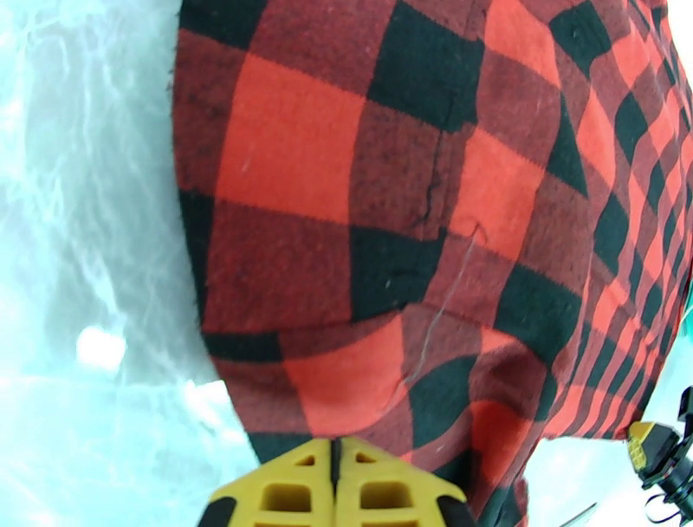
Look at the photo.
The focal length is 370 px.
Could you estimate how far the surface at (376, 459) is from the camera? 76mm.
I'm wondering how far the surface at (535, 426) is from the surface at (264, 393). 123mm.
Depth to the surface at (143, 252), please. 88mm.
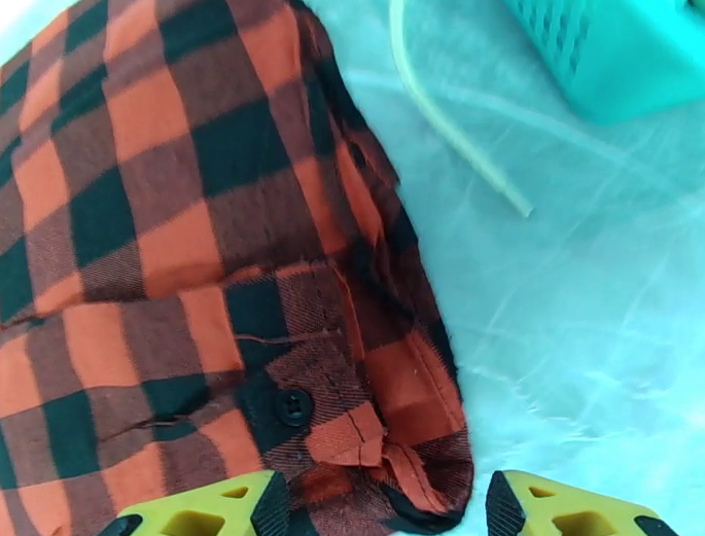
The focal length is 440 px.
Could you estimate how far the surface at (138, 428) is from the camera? 158mm.
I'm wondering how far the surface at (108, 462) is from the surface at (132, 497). 19mm.
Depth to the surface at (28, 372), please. 178mm.
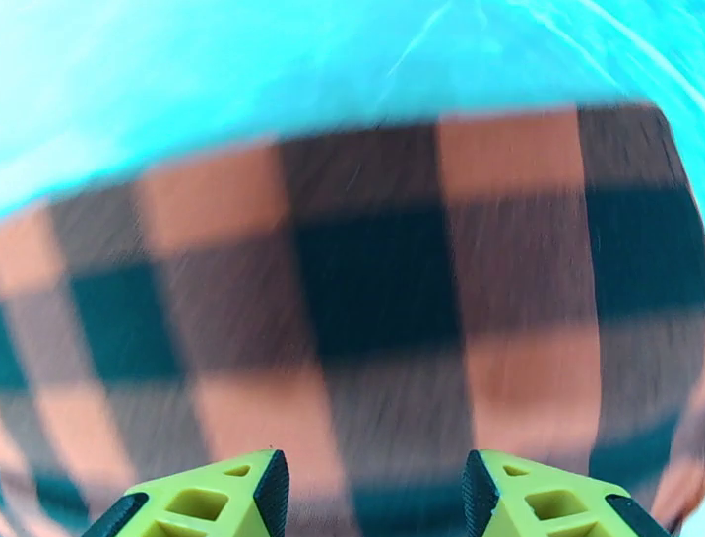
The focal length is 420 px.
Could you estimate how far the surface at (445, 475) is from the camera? 119mm.
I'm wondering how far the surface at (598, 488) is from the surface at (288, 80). 118mm.
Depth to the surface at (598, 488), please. 62mm.
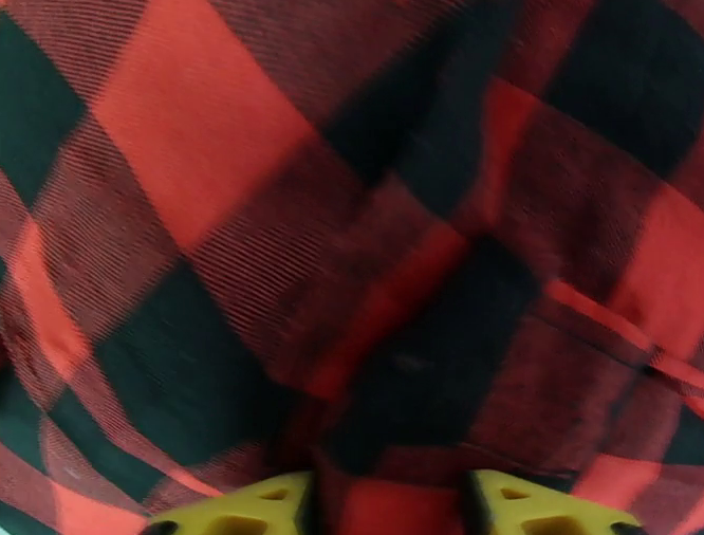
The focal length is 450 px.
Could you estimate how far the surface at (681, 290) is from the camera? 89mm.
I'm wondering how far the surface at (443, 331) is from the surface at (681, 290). 66mm.
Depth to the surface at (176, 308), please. 88mm.
